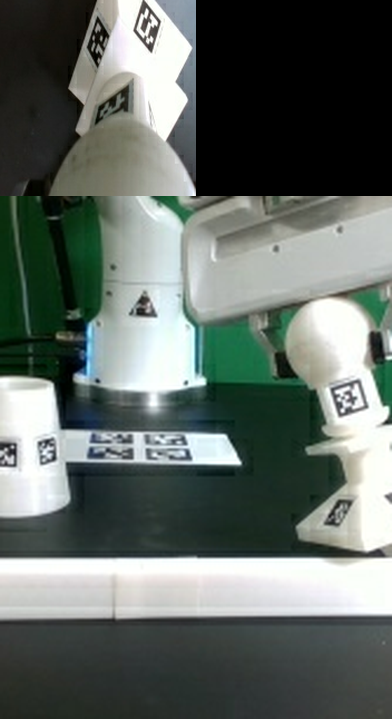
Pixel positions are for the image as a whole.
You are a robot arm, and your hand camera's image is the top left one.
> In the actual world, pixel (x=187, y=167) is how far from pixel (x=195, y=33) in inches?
A string stretched from pixel (x=187, y=167) to pixel (x=195, y=33) would measure 5.2 in.
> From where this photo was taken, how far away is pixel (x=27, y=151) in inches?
The distance from the camera to pixel (x=27, y=151) is 8.5 in.
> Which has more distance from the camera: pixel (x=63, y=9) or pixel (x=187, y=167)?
Of pixel (x=187, y=167) and pixel (x=63, y=9), the camera is farther from pixel (x=187, y=167).
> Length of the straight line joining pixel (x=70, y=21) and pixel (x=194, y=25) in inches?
Straight-line distance, pixel (x=70, y=21) to pixel (x=194, y=25): 6.7 in.
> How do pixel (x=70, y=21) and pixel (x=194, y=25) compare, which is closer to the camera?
Out of pixel (x=70, y=21) and pixel (x=194, y=25), closest to the camera is pixel (x=70, y=21).
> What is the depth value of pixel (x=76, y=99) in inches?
In camera coordinates, pixel (x=76, y=99) has a depth of 8.6 in.
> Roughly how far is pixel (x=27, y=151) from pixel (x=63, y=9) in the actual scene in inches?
Pixel (x=27, y=151) and pixel (x=63, y=9) sit about 4.2 in from each other.
